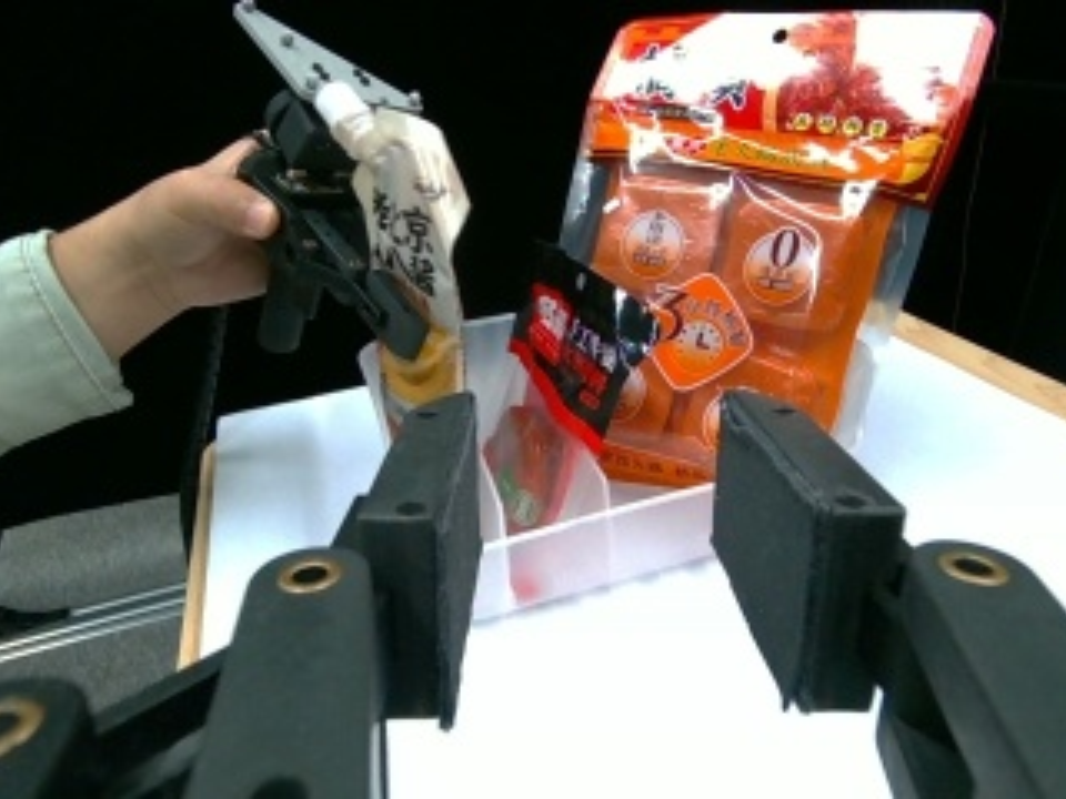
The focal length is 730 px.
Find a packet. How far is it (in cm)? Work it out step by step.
Location: (777, 121)
Edge pixels: (570, 190), (907, 274)
Size in the image = √((907 − 570)² + (274 − 190)²) = 347 px
Physical size ≈ 17.9 cm
Distance from the camera = focal length × physical size / size in the image = 730 × 17.9 / 347 = 37.7 cm
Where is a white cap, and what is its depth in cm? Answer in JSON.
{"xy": [341, 104], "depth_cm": 32.6}
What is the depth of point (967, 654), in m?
0.056
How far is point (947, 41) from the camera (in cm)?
32.7
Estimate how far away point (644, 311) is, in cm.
30.4
